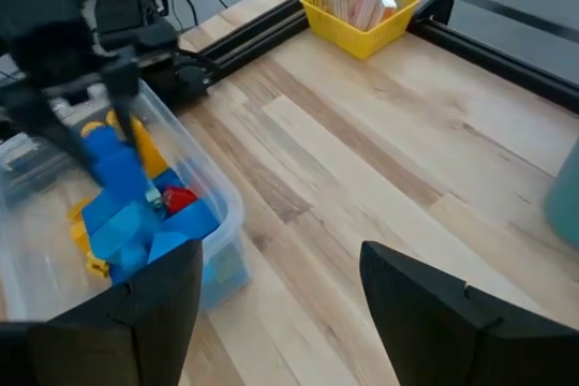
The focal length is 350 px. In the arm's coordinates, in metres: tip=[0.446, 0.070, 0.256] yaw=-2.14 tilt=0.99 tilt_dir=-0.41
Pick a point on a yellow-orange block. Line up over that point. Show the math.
Yellow-orange block: at (156, 165)
Going straight down, the gripper lands at: (328, 374)
Gap right in the picture ≈ -0.184 m
Gap up in the picture ≈ 0.235 m
Picture right, in the arm's axes = (cos(yaw), sin(yaw)) = (cos(-2.14), sin(-2.14)) = (-0.539, -0.842)
Picture up, in the arm's axes = (-sin(yaw), cos(yaw)) = (0.842, -0.539)
Move = gap right * picture right + gap up * picture up = -0.184 * (-0.539, -0.842) + 0.235 * (0.842, -0.539) = (0.297, 0.028) m
Goal = tip + move = (0.446, 0.070) + (0.297, 0.028) = (0.743, 0.098) m
Length of the move = sqrt(0.297^2 + 0.028^2) = 0.298 m
Lined up before moving (within 0.02 m)? 0.298 >= 0.02, so no
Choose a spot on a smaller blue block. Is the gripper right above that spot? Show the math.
Smaller blue block: at (119, 172)
Going straight down, the gripper lands at: (328, 374)
Gap right in the picture ≈ -0.136 m
Gap up in the picture ≈ 0.122 m
Picture right, in the arm's axes = (cos(yaw), sin(yaw)) = (cos(-2.14), sin(-2.14)) = (-0.539, -0.842)
Picture up, in the arm's axes = (-sin(yaw), cos(yaw)) = (0.842, -0.539)
Move = gap right * picture right + gap up * picture up = -0.136 * (-0.539, -0.842) + 0.122 * (0.842, -0.539) = (0.176, 0.049) m
Goal = tip + move = (0.446, 0.070) + (0.176, 0.049) = (0.622, 0.119) m
Length of the move = sqrt(0.176^2 + 0.049^2) = 0.183 m
Lined up (within 0.02 m)? 0.183 >= 0.02, so no
